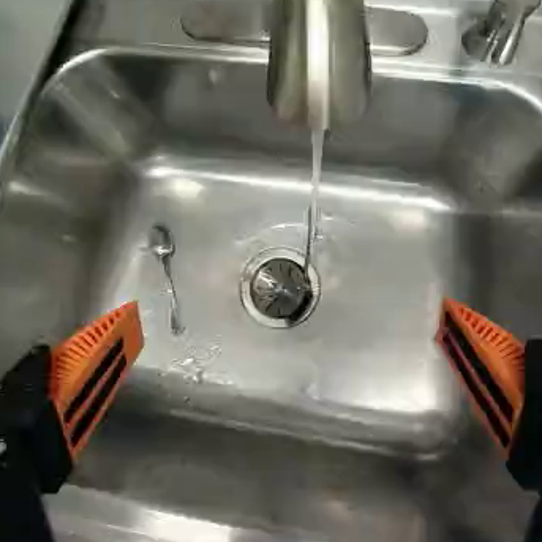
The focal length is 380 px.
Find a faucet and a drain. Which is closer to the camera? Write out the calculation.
Faucet: at (319, 56), depth ≈ 16.4 cm
Drain: at (277, 294), depth ≈ 53.4 cm
Depths: 16.4 < 53.4
Closer to the camera: faucet
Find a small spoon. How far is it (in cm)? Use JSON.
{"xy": [161, 239], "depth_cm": 55.5}
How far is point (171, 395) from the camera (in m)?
0.491
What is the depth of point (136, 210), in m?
0.564
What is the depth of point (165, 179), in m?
0.577
